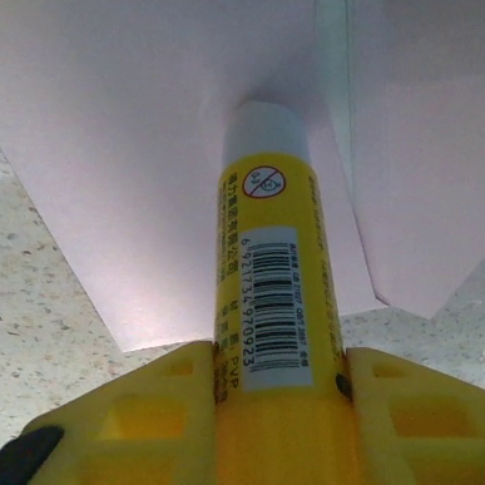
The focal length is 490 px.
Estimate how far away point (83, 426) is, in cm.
6.5
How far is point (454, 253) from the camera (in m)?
0.181
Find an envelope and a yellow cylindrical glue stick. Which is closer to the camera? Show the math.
Envelope: at (107, 20), depth ~ 12.0 cm
Yellow cylindrical glue stick: at (285, 427), depth ~ 7.2 cm
Depths: 7.2 < 12.0
Closer: yellow cylindrical glue stick
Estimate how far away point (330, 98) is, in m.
0.138
